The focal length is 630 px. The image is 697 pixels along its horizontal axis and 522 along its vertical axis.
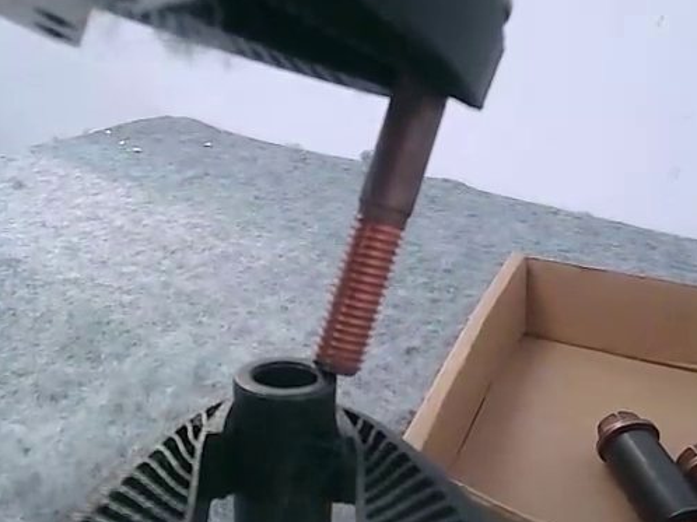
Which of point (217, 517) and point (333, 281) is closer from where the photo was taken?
point (217, 517)

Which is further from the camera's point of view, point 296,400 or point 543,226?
point 543,226

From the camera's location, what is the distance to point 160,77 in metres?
0.72

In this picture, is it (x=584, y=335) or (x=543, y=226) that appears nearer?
(x=584, y=335)

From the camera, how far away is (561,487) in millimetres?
217

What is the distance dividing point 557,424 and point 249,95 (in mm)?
498

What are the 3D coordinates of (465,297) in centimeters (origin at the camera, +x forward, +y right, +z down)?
(34.5, 6.3, 2.0)

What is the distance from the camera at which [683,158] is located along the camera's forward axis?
0.42 m

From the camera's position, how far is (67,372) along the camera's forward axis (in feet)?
0.89

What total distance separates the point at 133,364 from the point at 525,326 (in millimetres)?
184

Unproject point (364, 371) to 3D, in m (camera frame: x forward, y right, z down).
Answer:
(0.276, 0.007, 0.049)

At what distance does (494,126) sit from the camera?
0.49 meters

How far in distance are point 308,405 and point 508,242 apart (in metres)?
0.33

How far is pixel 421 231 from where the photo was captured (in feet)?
1.42

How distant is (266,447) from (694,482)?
0.543 ft

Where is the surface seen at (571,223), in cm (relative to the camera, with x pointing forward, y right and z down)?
(45.4, 15.7, -2.6)

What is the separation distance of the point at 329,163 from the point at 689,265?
0.31m

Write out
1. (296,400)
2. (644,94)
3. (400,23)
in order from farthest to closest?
1. (644,94)
2. (296,400)
3. (400,23)

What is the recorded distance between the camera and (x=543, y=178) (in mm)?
483

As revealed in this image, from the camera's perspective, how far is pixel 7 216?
0.44m

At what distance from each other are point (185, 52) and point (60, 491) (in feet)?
1.88

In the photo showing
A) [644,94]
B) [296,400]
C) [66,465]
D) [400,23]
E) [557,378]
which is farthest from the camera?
[644,94]

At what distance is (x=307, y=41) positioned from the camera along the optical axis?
10.4 centimetres
